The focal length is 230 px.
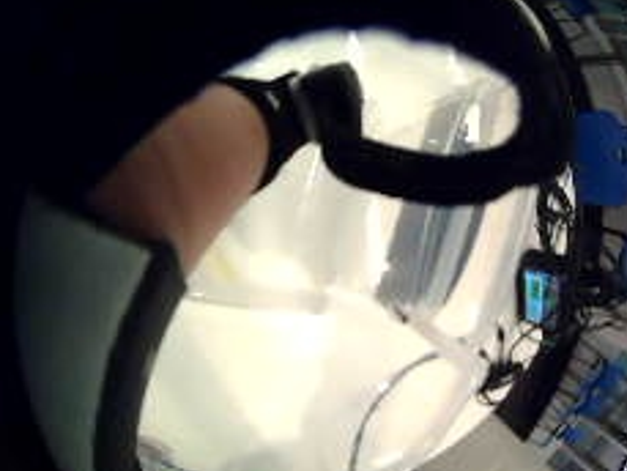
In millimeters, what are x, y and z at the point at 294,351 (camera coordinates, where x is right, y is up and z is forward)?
(-26, -126, 226)

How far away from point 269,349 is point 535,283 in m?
0.390

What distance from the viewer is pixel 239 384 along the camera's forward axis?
227 millimetres

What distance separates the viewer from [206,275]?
219 millimetres

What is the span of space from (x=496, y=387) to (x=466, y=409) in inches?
2.90

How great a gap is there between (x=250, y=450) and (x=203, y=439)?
7.8cm

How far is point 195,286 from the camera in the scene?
0.719ft

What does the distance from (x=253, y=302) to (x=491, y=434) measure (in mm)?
1093

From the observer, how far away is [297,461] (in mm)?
241

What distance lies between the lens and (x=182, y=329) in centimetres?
22.1

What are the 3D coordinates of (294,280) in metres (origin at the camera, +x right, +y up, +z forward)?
(-0.020, -0.045, 0.225)

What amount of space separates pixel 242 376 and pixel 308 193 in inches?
8.68

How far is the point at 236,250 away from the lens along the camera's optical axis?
0.220 m

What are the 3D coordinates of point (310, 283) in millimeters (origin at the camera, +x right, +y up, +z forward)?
(-3, -48, 227)

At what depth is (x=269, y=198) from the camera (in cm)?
21.8

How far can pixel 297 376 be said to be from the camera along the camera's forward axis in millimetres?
229

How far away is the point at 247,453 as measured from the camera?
23.5 cm

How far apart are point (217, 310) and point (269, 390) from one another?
11.6 cm
